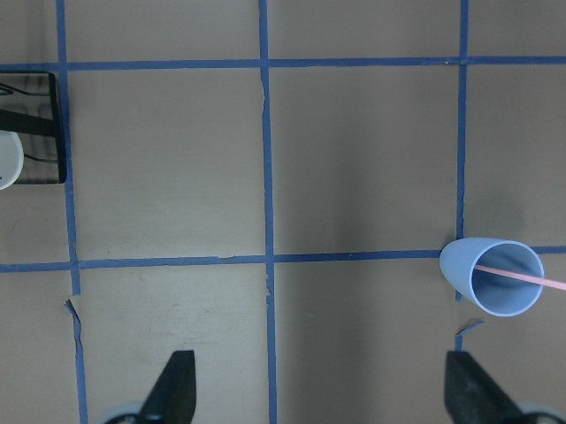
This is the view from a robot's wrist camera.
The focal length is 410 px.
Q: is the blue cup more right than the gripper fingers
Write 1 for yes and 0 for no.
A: 1
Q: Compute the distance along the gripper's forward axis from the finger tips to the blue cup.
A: around 0.289 meters
